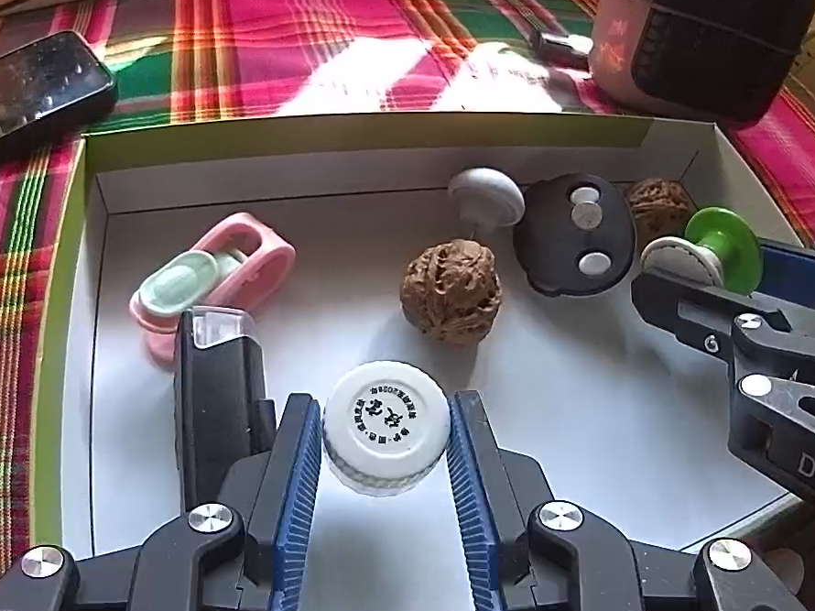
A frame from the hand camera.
**Would the white bottle cap @ <386, 431> take up more of the picture if it were relocated to the grey knob @ <487, 193>'s position? Answer in JSON.**
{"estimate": "no"}

**To tow the white tray @ <693, 157> closer to the centre of the photo, which side of it should the rope be tied to, left or right? Answer in JSON.**
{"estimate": "left"}

**In a depth map coloured red for near and blue for far, would the grey knob @ <487, 193> be redder than the white bottle cap @ <386, 431>? Answer in JSON.**
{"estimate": "no"}

**If the gripper were directly over the black lighter @ <217, 404> but should be over the grey knob @ <487, 193>, which way should it shift to correct the error, left or right? Answer in JSON.**
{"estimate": "right"}

**If the arm swaps the places of the white bottle cap @ <386, 431> and the pink clip @ <217, 276>, which way does the white bottle cap @ <386, 431> travel in the image, left or right? Answer in JSON.**
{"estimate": "left"}

**If the pink clip @ <217, 276> were shoved to the left across the picture, would it head toward the middle or the edge? Answer in JSON.**
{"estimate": "the edge"}

